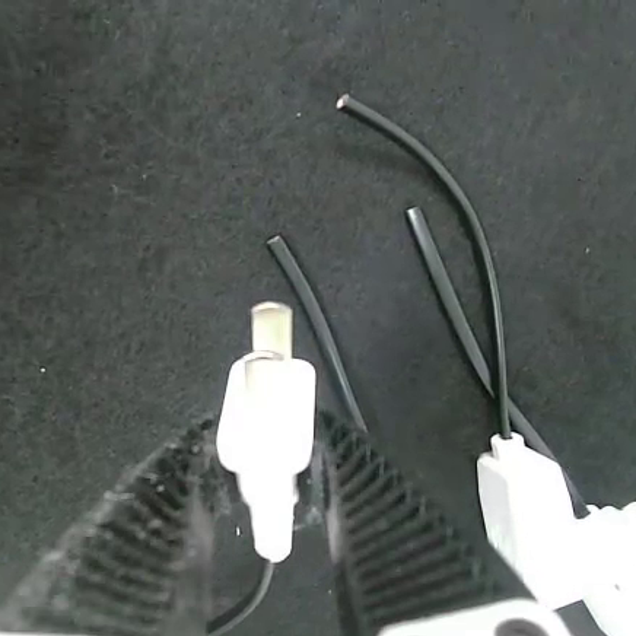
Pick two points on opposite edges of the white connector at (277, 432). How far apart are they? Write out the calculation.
Real size ≈ 1.7 cm
Edges: (221, 421), (312, 439)
Size in pixels = √((312 − 221)² + (439 − 421)²) = 93 px
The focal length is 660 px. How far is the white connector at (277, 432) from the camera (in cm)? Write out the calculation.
Depth = focal length × real size ÷ size in pixels = 660 × 1.7 ÷ 93 = 12.1 cm
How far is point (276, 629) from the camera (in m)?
0.224
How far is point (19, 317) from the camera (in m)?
0.183
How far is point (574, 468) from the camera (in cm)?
24.1
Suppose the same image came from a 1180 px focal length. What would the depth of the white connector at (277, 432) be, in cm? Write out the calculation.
Depth = focal length × real size ÷ size in pixels = 1180 × 1.7 ÷ 93 = 21.6 cm
